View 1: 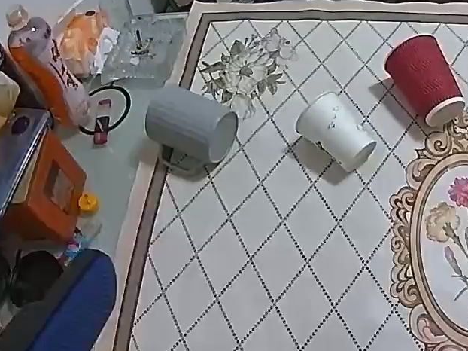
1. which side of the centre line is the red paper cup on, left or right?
right
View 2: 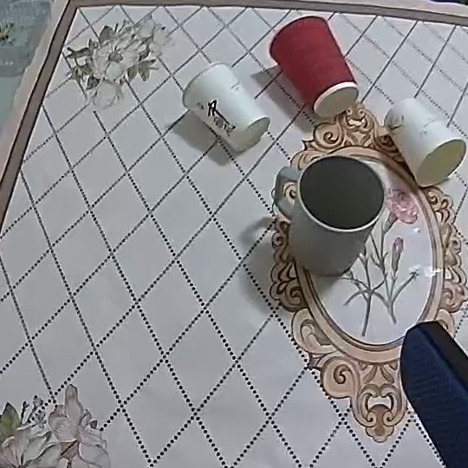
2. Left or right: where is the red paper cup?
right
